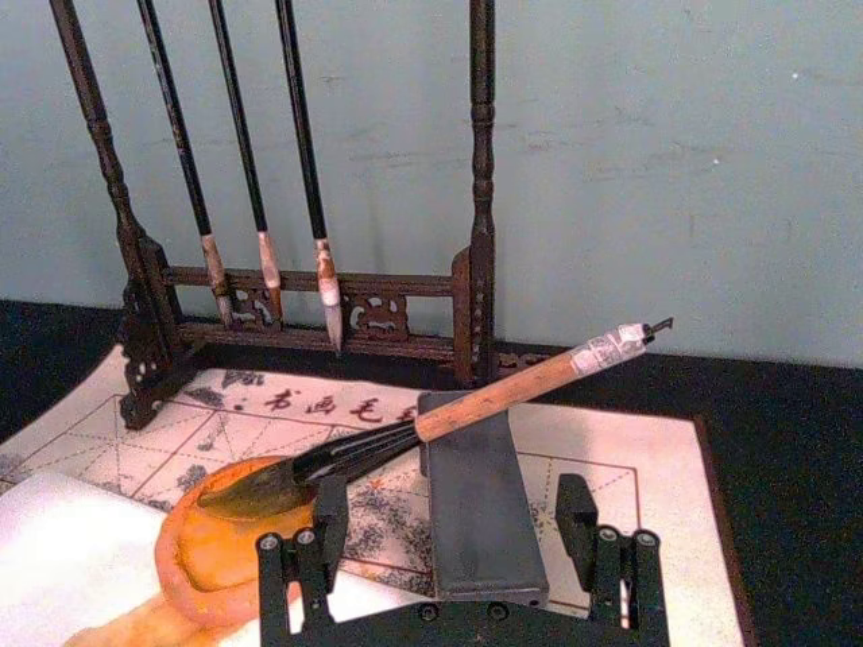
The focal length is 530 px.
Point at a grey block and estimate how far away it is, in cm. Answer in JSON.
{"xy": [487, 556], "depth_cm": 20.8}
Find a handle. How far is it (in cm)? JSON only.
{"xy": [622, 344], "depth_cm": 22.6}
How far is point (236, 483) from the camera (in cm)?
31.2
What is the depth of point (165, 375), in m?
0.410
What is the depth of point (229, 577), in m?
0.260
